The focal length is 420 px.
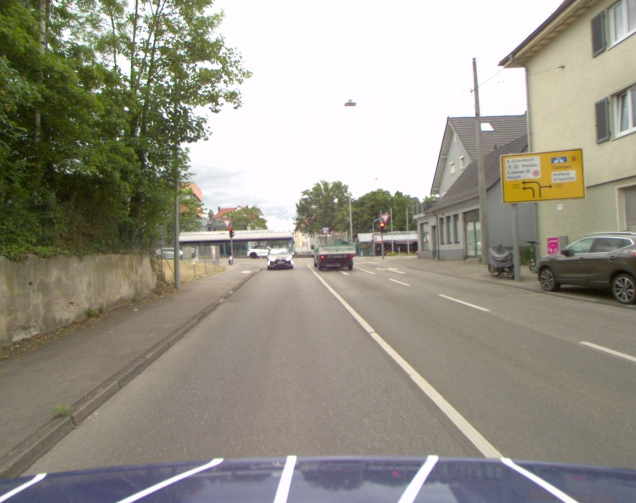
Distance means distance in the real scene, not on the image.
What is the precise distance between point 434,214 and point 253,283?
1668 cm

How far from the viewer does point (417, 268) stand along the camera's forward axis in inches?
966

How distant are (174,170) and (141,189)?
1.63 meters

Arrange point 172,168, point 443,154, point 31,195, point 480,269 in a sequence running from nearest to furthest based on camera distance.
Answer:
1. point 31,195
2. point 172,168
3. point 480,269
4. point 443,154

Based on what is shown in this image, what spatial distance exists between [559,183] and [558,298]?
16.3ft

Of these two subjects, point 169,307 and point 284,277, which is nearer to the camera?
point 169,307

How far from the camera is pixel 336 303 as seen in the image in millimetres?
11414

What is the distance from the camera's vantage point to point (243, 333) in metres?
8.23

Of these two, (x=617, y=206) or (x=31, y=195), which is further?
(x=617, y=206)

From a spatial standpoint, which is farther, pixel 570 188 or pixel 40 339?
pixel 570 188

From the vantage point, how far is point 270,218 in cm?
7697

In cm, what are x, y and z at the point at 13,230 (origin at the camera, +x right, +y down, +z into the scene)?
(-529, -35, 689)

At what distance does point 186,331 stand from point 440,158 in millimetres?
35995

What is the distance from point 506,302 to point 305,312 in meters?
5.14

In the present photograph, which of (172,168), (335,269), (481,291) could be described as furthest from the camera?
(335,269)

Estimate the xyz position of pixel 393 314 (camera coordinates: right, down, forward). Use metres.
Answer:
(1.64, 1.41, 9.54)

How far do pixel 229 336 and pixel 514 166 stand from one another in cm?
1182

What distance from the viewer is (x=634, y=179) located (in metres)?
13.2

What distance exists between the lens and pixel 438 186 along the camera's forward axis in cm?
4164

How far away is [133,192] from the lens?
1178cm

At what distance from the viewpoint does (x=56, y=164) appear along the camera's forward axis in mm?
7802

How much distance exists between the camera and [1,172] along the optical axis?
6483 mm

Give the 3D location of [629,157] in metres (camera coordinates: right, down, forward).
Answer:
(9.39, -2.87, 13.34)
